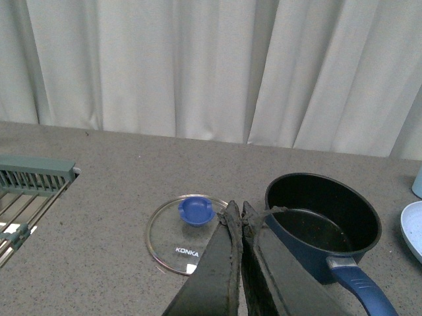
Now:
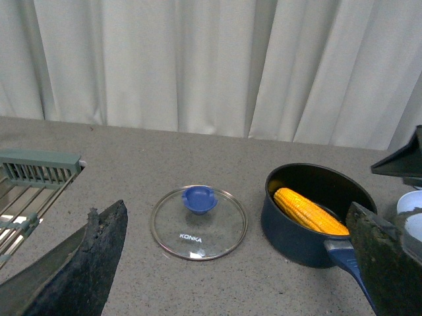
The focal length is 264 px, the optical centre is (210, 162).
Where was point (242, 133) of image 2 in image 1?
[242, 139]
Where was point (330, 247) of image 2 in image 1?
[332, 265]
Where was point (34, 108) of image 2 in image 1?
[28, 112]
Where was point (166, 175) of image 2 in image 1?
[163, 183]
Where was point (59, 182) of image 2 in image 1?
[52, 189]
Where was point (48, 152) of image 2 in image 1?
[41, 158]
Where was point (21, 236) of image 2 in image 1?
[10, 248]
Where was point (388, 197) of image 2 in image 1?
[391, 207]
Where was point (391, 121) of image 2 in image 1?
[393, 127]
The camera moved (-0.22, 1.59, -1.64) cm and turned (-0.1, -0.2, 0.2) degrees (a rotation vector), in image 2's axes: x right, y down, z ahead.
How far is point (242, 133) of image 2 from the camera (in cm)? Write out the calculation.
Match in image 1: (242, 139)
Lens distortion: small
Without the rotation = (242, 139) rotated by (0.1, 0.2, -0.2) degrees = (243, 138)
Parallax in y = 138 - 133 = 5 px, too small to triangulate
Estimated depth ~ 72.3 cm
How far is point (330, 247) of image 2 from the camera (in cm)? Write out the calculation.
Match in image 1: (332, 265)
Lens distortion: small
Without the rotation = (332, 265) rotated by (0.1, 0.2, -0.2) degrees = (333, 264)
Parallax in y = 264 - 247 = 17 px
Pixels from centre = 264 - 162 = 102 px
Depth = (focal length * move down - pixels from centre * move ahead) / parallax = (264 * 1.59 - 102 * (-1.64)) / 17 = (419.76 - (-167.28)) / 17 = 587.04 / 17 = 34.5 cm
